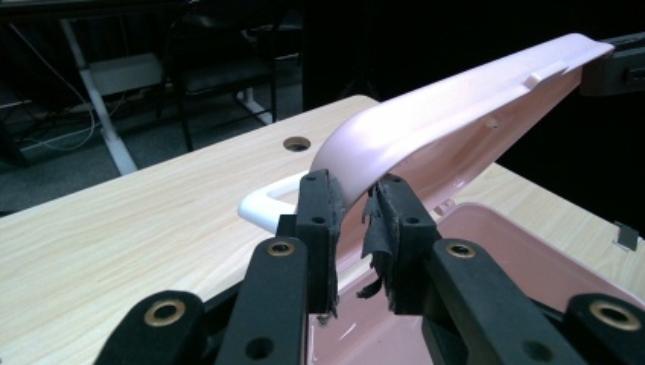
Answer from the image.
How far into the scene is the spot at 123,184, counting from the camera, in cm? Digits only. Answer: 49.3
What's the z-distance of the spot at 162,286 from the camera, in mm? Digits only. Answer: 366
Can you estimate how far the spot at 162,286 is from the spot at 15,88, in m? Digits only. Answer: 1.854
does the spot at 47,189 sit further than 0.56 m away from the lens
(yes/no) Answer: Yes
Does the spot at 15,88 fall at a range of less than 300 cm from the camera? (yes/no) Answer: Yes
